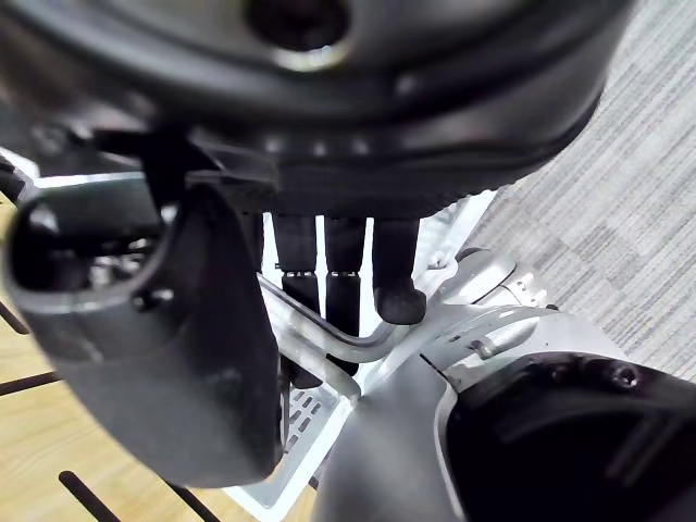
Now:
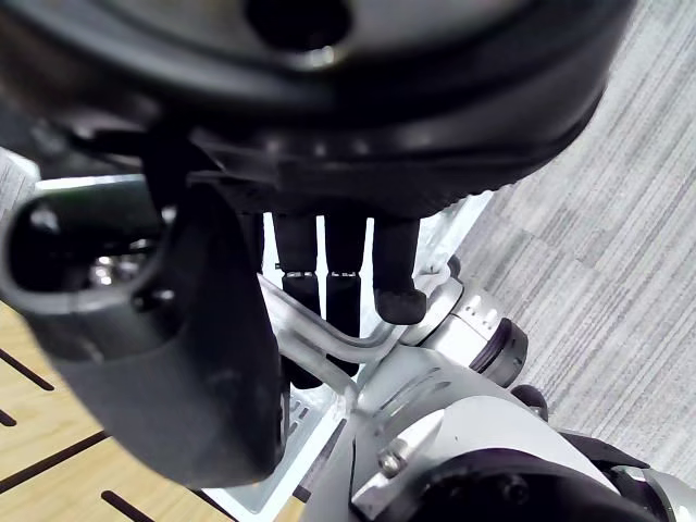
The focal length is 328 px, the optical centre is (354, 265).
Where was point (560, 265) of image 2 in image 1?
[588, 282]
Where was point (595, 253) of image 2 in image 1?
[625, 276]
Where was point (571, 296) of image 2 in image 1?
[593, 314]
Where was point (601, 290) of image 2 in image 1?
[624, 314]
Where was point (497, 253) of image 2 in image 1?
[528, 259]
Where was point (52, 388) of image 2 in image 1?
hidden
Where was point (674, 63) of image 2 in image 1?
out of view
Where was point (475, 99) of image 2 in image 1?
on the gripper
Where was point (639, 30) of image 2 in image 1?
out of view
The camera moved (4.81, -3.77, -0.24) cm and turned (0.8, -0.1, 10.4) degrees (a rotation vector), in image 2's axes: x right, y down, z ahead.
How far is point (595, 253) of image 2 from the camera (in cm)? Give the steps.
Same point in image 1: (625, 276)
Lens distortion: small
With the camera's turn undone = (625, 276) rotated by (-0.8, 0.1, -10.4) degrees = (624, 231)
Shift in x = 624 - 595 = 29 px
Pixels from centre = 624 - 354 = 270 px
Depth = (focal length × move right - pixels from centre × move ahead) / shift = (328 × 4.81 - 270 × (-0.24)) / 29 = (1577.68 - (-64.8)) / 29 = 1642.48 / 29 = 56.6 cm
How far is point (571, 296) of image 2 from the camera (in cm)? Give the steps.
Same point in image 1: (593, 314)
Lens distortion: small
With the camera's turn undone = (593, 314) rotated by (-0.8, 0.1, -10.4) degrees = (600, 275)
Shift in x = 600 - 571 = 29 px
Pixels from centre = 600 - 354 = 246 px
Depth = (focal length × move right - pixels from centre × move ahead) / shift = (328 × 4.81 - 246 × (-0.24)) / 29 = (1577.68 - (-59.04)) / 29 = 1636.72 / 29 = 56.4 cm
